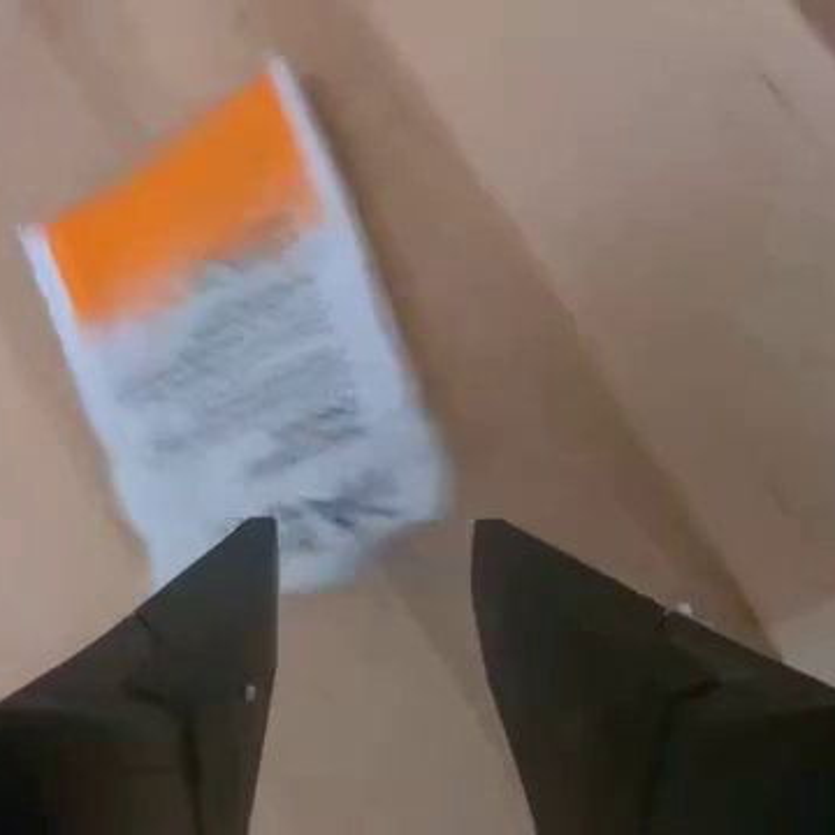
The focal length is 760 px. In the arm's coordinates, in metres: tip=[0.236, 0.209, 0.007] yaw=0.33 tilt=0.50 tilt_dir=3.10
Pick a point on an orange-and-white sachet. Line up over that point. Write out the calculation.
Orange-and-white sachet: at (233, 330)
Where the gripper would land: (425, 514)
Gap right in the image ≈ -0.035 m
Gap up in the image ≈ 0.029 m
Image right, in the arm's axes = (cos(yaw), sin(yaw)) = (cos(0.33), sin(0.33)) = (0.946, 0.324)
Image up, in the arm's axes = (-sin(yaw), cos(yaw)) = (-0.324, 0.946)
Move = gap right × image right + gap up × image up = -0.035 × (0.946, 0.324) + 0.029 × (-0.324, 0.946) = (-0.043, 0.016) m
New position = tip + move = (0.236, 0.209) + (-0.043, 0.016) = (0.193, 0.225) m
Distance to move = √((-0.043)² + 0.016²) = 0.046 m
Lined up before moving (within 0.02 m)? 0.046 ≥ 0.02, so no
